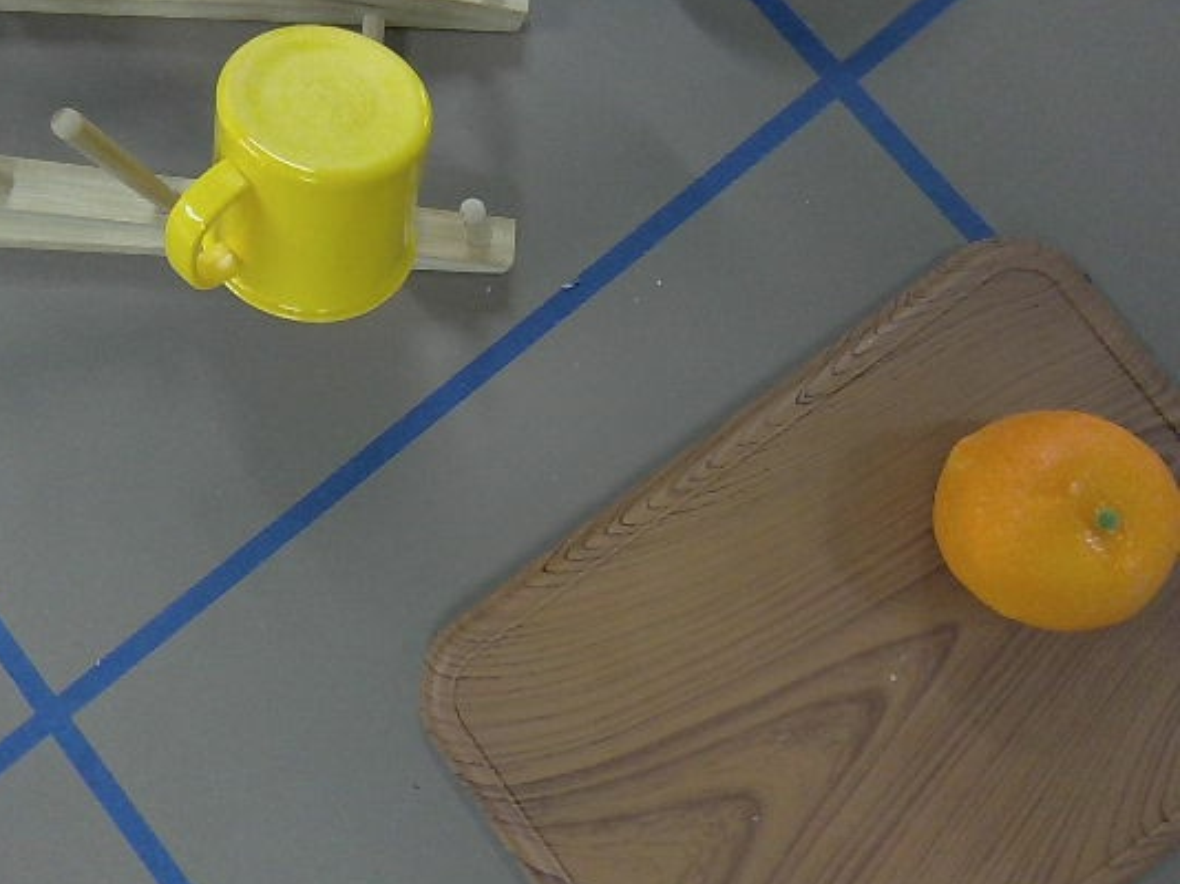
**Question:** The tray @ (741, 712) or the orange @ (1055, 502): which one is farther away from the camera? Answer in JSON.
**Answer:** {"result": "tray"}

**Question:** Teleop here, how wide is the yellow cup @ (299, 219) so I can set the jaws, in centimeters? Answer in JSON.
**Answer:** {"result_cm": 6.7}

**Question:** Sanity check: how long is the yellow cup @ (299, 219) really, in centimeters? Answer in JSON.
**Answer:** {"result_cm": 9.4}

